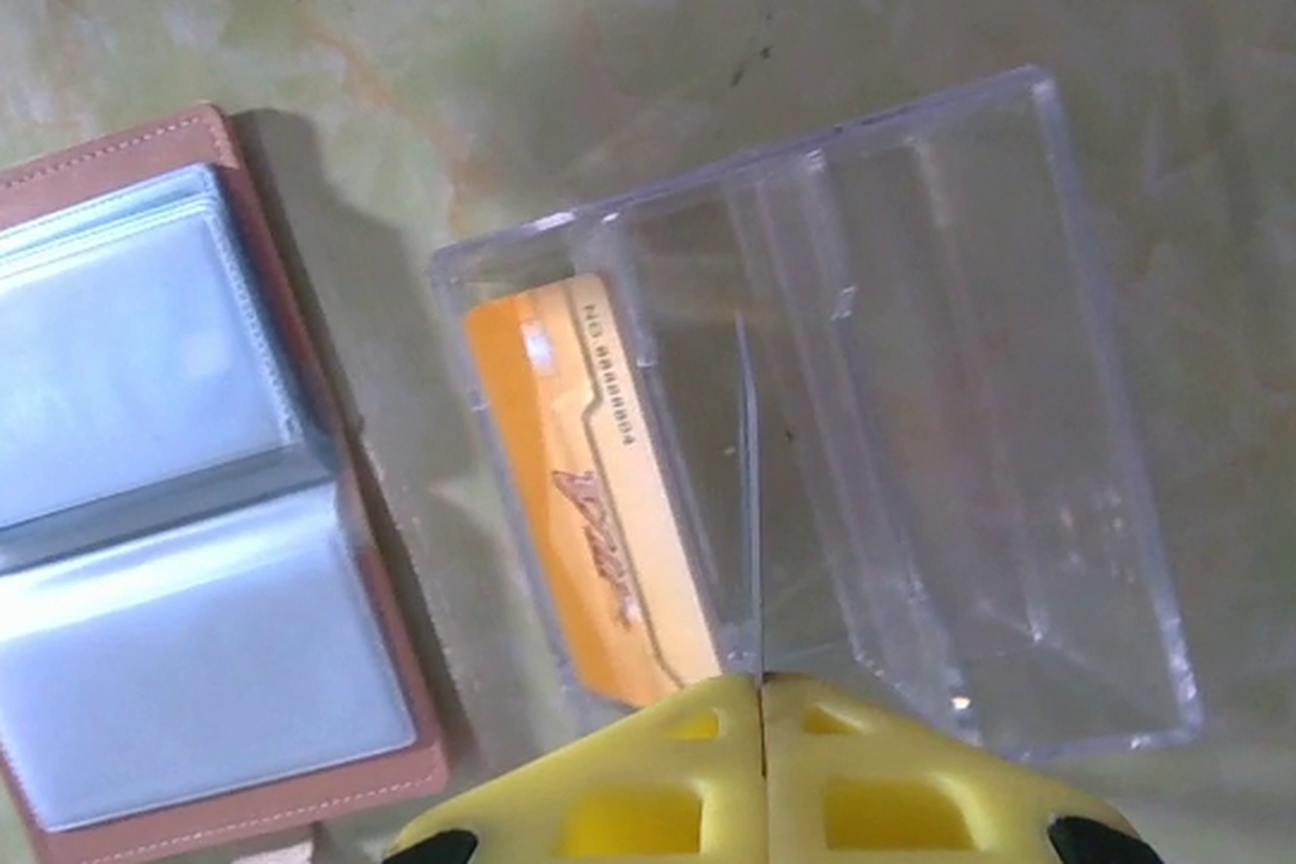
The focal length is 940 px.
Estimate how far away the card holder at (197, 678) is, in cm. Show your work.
Physical span ≈ 15.8 cm
Edges: (26, 168), (246, 837)
Apparent span = √((246 - 26)² + (837 - 168)²) = 704 px
Depth = focal length × physical span / apparent span = 940 × 15.8 / 704 = 21.1 cm
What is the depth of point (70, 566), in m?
0.205
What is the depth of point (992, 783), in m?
0.068
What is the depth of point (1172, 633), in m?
0.200
